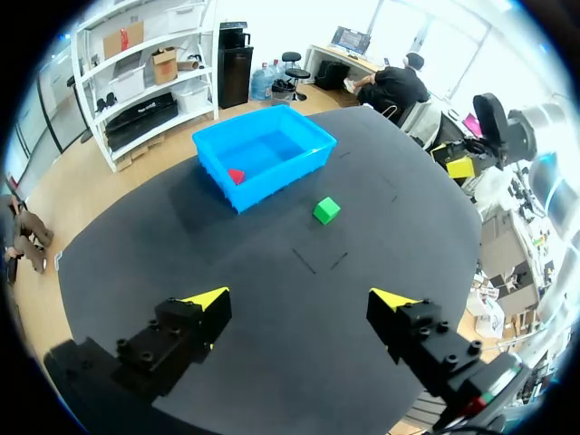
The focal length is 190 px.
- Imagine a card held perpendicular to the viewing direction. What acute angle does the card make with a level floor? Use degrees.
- 32°
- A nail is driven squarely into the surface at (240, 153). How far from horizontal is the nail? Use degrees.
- 85°
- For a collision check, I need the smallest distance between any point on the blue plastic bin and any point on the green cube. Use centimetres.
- 6.1 centimetres
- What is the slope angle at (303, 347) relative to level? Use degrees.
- 0°
